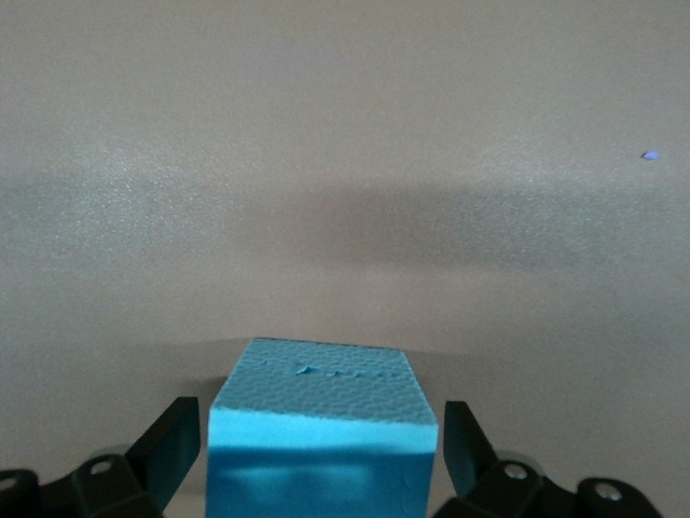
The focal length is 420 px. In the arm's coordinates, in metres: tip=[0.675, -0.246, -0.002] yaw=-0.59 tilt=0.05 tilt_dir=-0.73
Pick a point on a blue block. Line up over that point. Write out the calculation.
Blue block: at (325, 428)
Going straight down, the gripper lands at: (322, 416)
Offset right in the image ~ 0.002 m
Offset up in the image ~ 0.026 m, after correcting for the viewing angle (in raw pixels, the point is below the landing spot)
Image right, in the arm's axes = (cos(yaw), sin(yaw)) = (cos(-0.59), sin(-0.59)) = (0.831, -0.556)
Image up, in the arm's axes = (-sin(yaw), cos(yaw)) = (0.556, 0.831)
Move = offset right * image right + offset up * image up = 0.002 * (0.831, -0.556) + 0.026 * (0.556, 0.831) = (0.016, 0.020) m
Target = tip + move = (0.675, -0.246) + (0.016, 0.020) = (0.691, -0.226) m
Distance to move = sqrt(0.016**2 + 0.020**2) = 0.026 m
Lined up before moving (within 0.02 m)? 0.026 >= 0.02, so no
